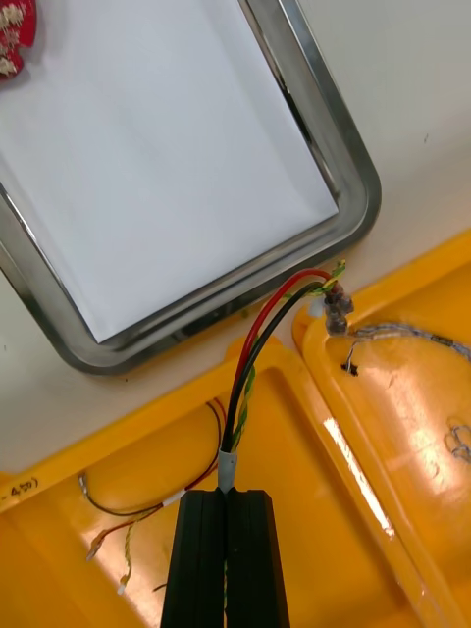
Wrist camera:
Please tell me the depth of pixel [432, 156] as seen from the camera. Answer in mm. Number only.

293

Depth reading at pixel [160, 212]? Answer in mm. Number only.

289

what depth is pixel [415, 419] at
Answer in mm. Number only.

331

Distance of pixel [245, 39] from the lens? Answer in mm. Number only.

270

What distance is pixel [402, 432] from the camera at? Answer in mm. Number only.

333

